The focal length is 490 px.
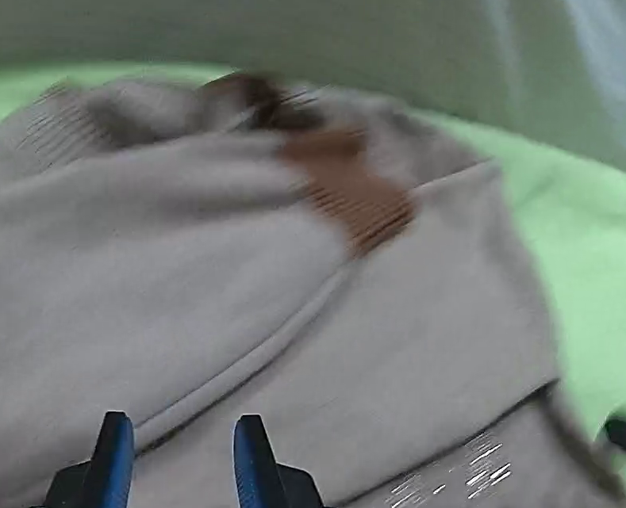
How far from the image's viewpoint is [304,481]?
0.092 metres

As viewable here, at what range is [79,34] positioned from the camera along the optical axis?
27.5 cm

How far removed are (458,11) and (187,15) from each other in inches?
7.73

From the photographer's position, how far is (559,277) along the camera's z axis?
334mm

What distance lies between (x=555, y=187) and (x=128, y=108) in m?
0.363

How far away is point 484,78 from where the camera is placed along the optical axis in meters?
0.377

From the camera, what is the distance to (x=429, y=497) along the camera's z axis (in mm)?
206

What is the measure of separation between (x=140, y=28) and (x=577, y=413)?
369 millimetres

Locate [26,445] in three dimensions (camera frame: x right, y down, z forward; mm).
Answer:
(-90, 62, 128)

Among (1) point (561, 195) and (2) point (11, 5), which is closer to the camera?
(2) point (11, 5)

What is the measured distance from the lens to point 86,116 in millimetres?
214

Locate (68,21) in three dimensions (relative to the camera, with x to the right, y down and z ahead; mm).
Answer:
(-149, -159, 265)

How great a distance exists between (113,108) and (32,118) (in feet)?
0.135

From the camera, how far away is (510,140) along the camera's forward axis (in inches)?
15.82

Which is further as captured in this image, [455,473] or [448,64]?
[448,64]

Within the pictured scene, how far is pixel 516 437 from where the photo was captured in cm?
24.5

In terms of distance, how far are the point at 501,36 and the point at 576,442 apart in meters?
0.298

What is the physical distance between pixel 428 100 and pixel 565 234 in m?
0.158

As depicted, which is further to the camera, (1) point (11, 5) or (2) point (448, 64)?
(2) point (448, 64)

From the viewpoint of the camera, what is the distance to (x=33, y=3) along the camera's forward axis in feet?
0.810

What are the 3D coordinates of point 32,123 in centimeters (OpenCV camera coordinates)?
(-13.1, -6.7, 20.3)
